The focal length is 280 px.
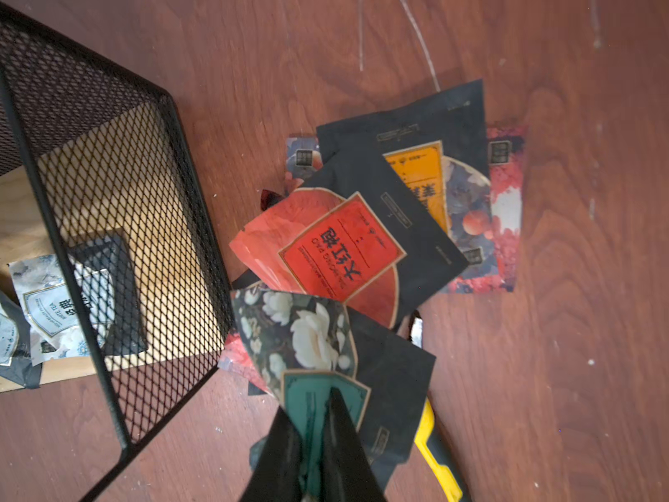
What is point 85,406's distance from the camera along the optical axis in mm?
223

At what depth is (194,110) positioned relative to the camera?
0.168m

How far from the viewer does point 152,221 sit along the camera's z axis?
6.74 inches

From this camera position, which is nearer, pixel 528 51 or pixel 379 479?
pixel 379 479

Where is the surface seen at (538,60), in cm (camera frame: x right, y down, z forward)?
(9.5, -8.3, 13.8)

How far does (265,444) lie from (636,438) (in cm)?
20.2

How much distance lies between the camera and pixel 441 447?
0.162 m

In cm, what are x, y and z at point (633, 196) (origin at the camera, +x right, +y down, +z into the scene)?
(13.9, -2.4, 14.0)

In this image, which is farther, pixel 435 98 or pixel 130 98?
pixel 130 98

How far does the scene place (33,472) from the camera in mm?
246

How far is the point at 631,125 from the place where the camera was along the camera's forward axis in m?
0.136

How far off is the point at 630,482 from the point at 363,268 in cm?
18.4

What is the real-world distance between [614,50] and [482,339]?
0.138 m

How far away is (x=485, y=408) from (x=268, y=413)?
0.137 metres

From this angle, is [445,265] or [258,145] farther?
[258,145]

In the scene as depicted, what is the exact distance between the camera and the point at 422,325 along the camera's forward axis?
167 mm

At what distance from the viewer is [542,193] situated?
0.147 metres

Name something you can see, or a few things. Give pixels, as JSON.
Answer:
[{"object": "shelf", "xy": [107, 181]}]
